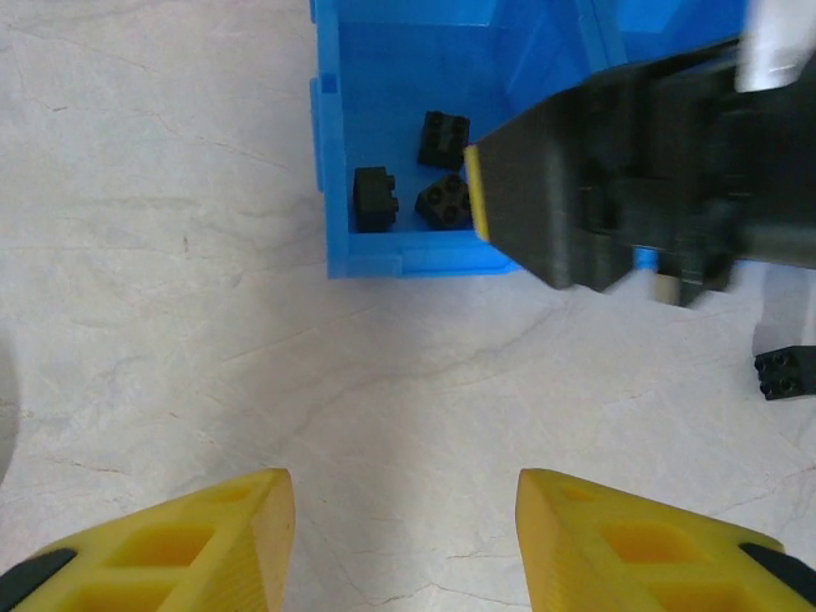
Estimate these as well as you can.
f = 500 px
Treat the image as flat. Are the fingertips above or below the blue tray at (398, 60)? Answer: Below.
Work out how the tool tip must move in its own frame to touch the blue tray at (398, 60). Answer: 0.2cm to the left; 7.5cm up; 36.0cm forward.
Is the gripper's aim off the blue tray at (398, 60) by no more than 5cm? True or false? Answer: False.
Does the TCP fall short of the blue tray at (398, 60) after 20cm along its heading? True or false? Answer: True.
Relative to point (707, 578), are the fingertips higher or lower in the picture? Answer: Higher.
